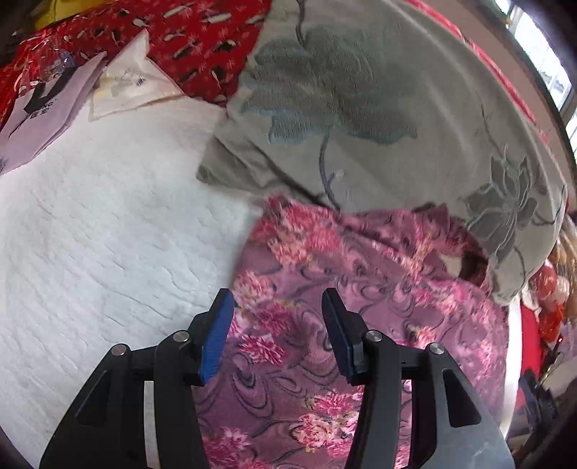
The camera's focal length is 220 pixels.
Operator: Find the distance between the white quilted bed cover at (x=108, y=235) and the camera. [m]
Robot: 0.139
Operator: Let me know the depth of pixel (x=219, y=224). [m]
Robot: 0.175
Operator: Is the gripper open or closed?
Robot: The gripper is open.
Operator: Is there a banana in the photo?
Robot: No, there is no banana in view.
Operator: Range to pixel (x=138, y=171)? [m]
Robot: 0.177
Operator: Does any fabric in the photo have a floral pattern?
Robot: Yes, it does.
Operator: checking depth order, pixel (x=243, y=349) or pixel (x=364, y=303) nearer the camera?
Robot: pixel (x=243, y=349)
